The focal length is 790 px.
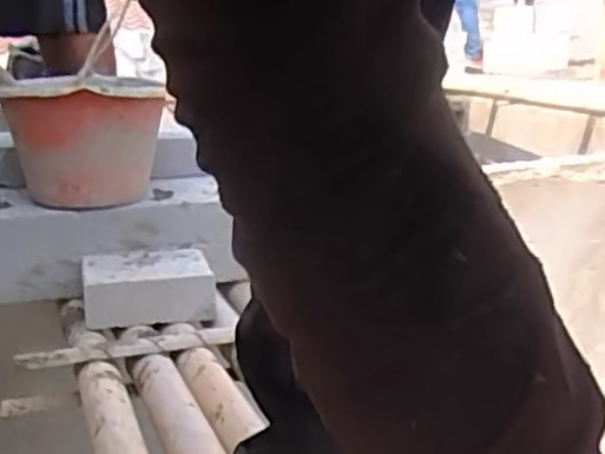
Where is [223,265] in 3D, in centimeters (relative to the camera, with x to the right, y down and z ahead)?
(-13.2, 6.5, 131.4)

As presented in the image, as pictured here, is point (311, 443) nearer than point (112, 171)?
Yes

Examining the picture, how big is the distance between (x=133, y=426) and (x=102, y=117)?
533mm

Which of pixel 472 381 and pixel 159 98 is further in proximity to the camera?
pixel 159 98

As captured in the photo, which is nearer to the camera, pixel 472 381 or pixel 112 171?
pixel 472 381

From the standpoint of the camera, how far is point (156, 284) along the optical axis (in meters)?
1.16

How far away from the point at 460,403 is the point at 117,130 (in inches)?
43.80

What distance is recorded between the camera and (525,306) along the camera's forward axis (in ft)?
0.72

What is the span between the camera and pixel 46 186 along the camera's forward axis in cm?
124.1

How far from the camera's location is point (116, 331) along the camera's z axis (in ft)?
4.01

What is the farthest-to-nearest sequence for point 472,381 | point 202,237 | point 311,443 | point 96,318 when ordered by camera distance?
point 202,237 → point 96,318 → point 311,443 → point 472,381

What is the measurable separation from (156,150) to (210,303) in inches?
12.21

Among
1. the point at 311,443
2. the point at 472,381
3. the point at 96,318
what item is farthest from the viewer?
the point at 96,318

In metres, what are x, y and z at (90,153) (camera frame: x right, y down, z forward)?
(-0.332, -0.114, 1.235)

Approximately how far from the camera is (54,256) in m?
1.26

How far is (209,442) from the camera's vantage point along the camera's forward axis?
2.813 feet

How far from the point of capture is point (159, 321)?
121.7 cm

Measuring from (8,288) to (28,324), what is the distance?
1.21m

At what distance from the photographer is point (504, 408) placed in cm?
20.0

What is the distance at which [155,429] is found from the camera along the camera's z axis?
89.9 cm

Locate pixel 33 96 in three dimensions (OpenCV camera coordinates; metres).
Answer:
(-0.411, -0.200, 1.210)

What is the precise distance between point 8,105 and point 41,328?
52.36 inches

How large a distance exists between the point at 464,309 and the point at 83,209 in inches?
43.84
